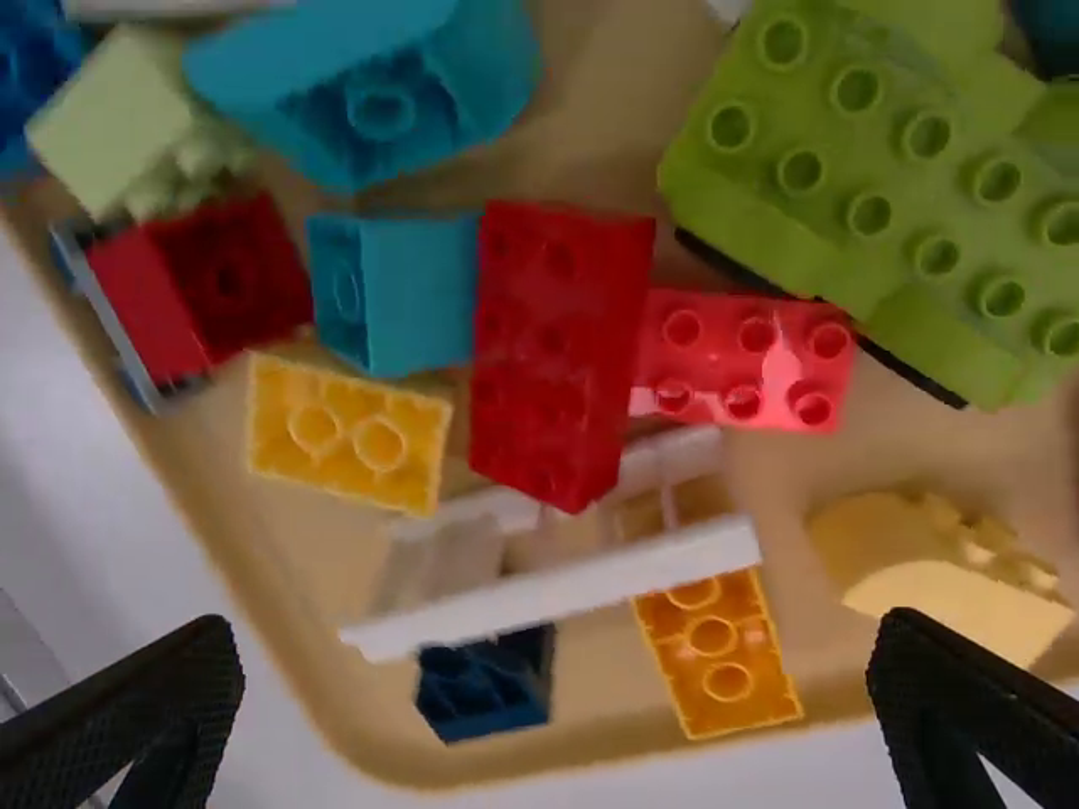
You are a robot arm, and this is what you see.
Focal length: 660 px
[request] Told to pick the object farther right in the photo, which should the robot choose: the pale-yellow curved block at column 944, row 575 or the pinkish-red studded brick at column 742, row 358?
[reply] The pale-yellow curved block.
[request] Does moving the glossy red brick at column 560, row 354 a short way to the left in the image take it farther from the pinkish-red studded brick at column 742, row 358?
[reply] Yes.
[request] Suppose the pale-yellow curved block at column 944, row 575 stays put and the dark navy block at column 486, row 683 gets nudged away from it. Seen from the camera, does the dark navy block at column 486, row 683 slide right or left?
[reply] Left.
[request] Would it be wrong to deny that the yellow brick at column 346, row 432 is to the left of the glossy red brick at column 560, row 354, from the camera's perspective?
[reply] Yes.
[request] Shove the yellow brick at column 346, row 432 away from the small orange brick at column 720, row 654: does it go right or left in this picture?
[reply] Left.
[request] If a text caption were centered exactly between the small orange brick at column 720, row 654 and the dark navy block at column 486, row 683, on which side of the caption would the dark navy block at column 486, row 683 be: left or right?
[reply] Left.
